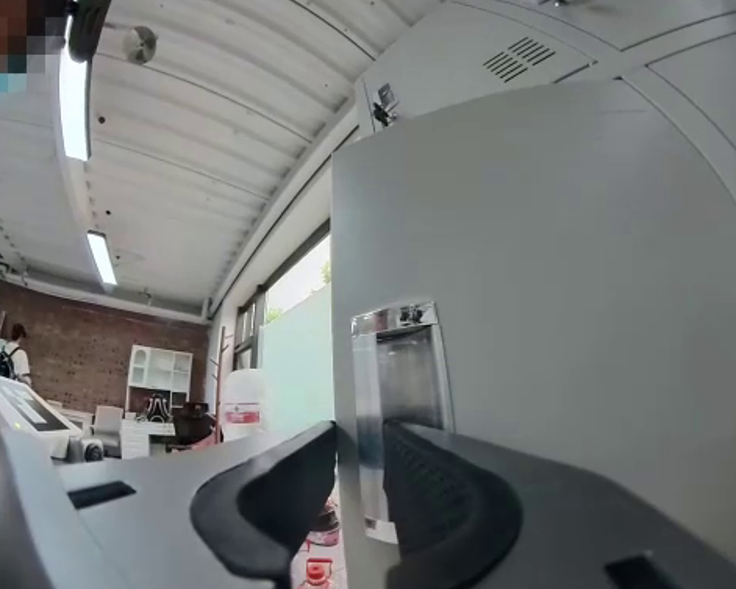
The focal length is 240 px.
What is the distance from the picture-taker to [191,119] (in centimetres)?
119.1

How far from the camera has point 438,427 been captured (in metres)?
0.10

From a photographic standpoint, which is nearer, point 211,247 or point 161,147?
point 161,147

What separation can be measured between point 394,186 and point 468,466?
14.1cm

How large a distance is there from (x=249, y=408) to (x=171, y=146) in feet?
6.49

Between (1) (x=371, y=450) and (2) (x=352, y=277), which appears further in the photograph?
(2) (x=352, y=277)

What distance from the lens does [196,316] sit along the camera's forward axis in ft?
11.62

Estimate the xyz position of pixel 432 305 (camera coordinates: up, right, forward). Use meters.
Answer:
(-0.005, 0.030, 0.109)

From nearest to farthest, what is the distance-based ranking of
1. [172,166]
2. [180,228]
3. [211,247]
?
[172,166] → [180,228] → [211,247]

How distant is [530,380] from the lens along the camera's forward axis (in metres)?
0.08

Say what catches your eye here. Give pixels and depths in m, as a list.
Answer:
- door [558,300]: 0.086 m

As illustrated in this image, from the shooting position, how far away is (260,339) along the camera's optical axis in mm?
2614

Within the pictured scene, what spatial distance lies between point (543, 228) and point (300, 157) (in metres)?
2.01

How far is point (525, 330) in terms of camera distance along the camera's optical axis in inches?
3.53

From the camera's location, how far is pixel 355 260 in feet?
0.43

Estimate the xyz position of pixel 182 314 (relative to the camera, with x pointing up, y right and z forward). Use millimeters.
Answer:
(-320, -3220, 3404)

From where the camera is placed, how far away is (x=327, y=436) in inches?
3.82

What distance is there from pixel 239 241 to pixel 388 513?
2.95m
